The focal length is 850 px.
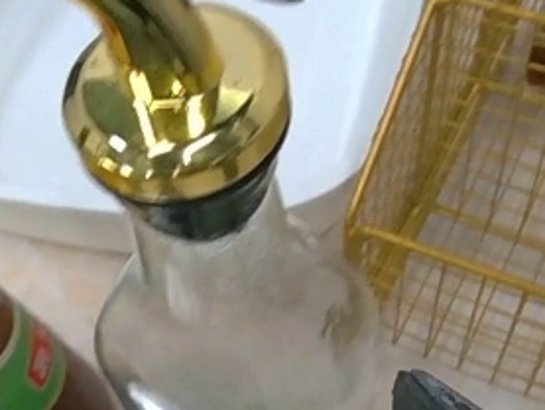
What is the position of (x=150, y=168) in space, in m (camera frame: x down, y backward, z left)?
(-0.005, -0.127, 0.018)

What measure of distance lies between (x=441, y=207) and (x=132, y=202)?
30.6 centimetres

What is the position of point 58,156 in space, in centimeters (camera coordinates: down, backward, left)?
(-2.6, -46.3, 11.8)

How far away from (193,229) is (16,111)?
372 mm

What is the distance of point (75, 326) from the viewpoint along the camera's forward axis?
15.90 inches

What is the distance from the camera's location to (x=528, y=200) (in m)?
0.421

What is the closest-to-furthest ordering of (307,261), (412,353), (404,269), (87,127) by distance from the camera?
(87,127)
(307,261)
(412,353)
(404,269)

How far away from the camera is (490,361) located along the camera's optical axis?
1.239 feet

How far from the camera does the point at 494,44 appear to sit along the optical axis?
42.8 cm

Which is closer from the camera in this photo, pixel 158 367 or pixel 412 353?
pixel 158 367

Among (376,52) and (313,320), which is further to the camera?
(376,52)

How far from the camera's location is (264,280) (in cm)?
16.4

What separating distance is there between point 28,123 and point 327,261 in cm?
33.5

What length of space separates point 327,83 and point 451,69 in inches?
4.79

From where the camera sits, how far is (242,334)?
0.553ft

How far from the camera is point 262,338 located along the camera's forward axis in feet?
0.561

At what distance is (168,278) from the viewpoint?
0.523 feet

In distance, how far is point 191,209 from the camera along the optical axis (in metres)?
0.134

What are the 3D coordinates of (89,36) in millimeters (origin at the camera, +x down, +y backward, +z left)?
(-100, -513, 111)

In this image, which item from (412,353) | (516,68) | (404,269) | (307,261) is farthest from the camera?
(516,68)

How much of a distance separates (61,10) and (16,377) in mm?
348

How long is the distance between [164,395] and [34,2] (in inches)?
15.87
